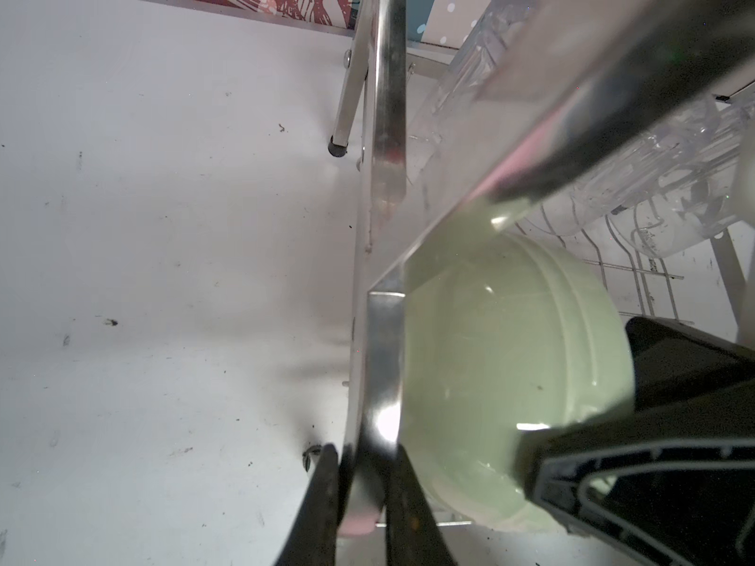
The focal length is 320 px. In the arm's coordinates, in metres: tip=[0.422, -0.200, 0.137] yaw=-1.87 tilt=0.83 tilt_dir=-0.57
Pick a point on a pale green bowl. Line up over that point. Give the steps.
Pale green bowl: at (518, 362)
Going straight down, the gripper lands at: (358, 460)
Offset right in the picture ≈ 0.045 m
Offset up in the picture ≈ 0.024 m
Picture right, in the arm's axes = (cos(yaw), sin(yaw)) = (cos(-1.87), sin(-1.87)) = (-0.295, -0.956)
Picture up, in the arm's axes = (-sin(yaw), cos(yaw)) = (0.956, -0.295)
Move = offset right × picture right + offset up × picture up = 0.045 × (-0.295, -0.956) + 0.024 × (0.956, -0.295) = (0.010, -0.050) m
Target = tip + move = (0.422, -0.200) + (0.010, -0.050) = (0.432, -0.250) m
Length of the move = √(0.010² + (-0.050)²) = 0.051 m
Lined up to begin with (within 0.02 m)? 0.051 ≥ 0.02, so no
